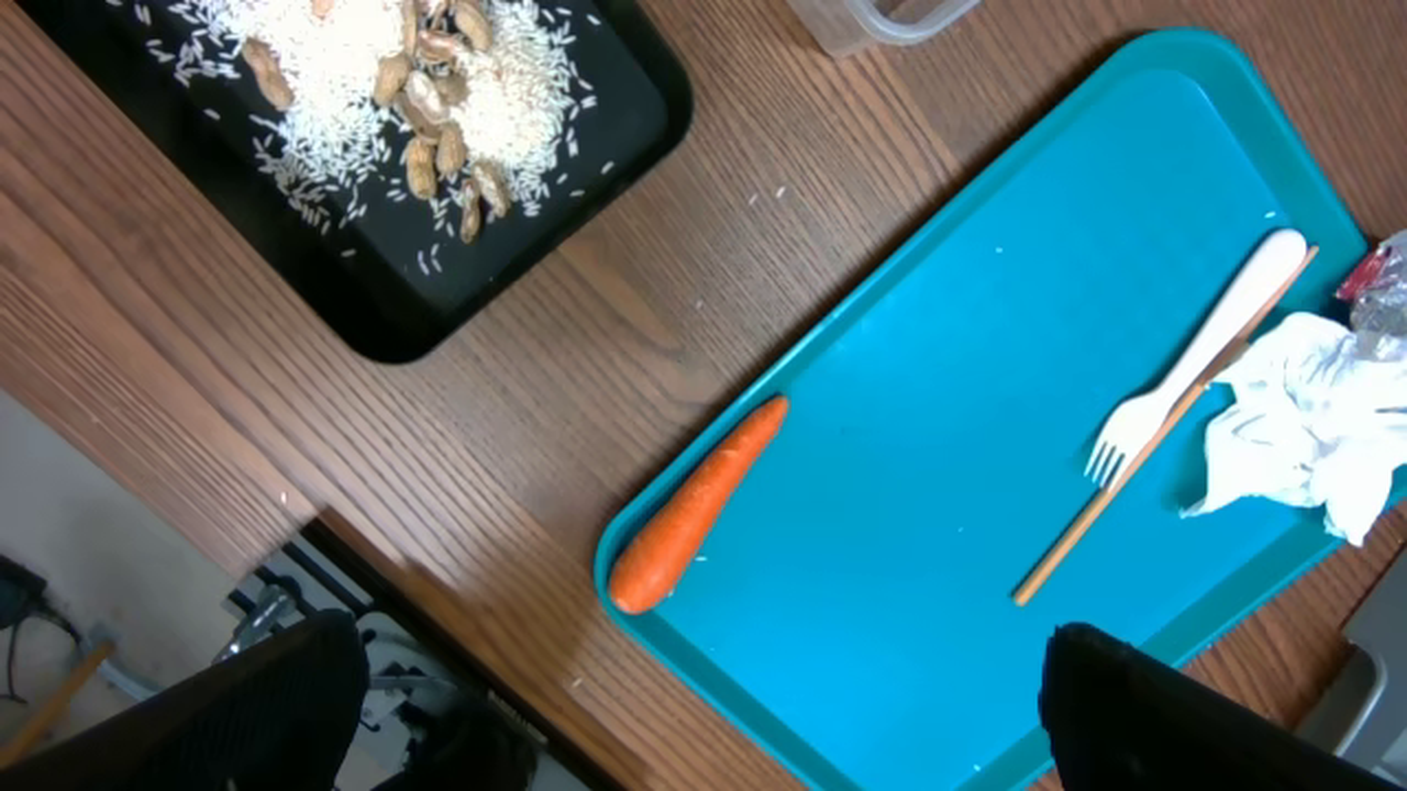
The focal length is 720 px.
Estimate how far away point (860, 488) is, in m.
0.383
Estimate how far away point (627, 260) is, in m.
0.345
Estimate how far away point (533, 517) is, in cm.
37.6
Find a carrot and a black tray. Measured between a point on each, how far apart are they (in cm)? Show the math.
Carrot: pixel (651, 563), depth ≈ 36.0 cm
Black tray: pixel (388, 306), depth ≈ 34.2 cm
Gap across the image ≈ 17.9 cm
Depth gap = 36.0 − 34.2 = 1.8 cm
Total distance = √(gap across the image² + depth gap²) = √(17.9² + 1.8²) = 18.0 cm
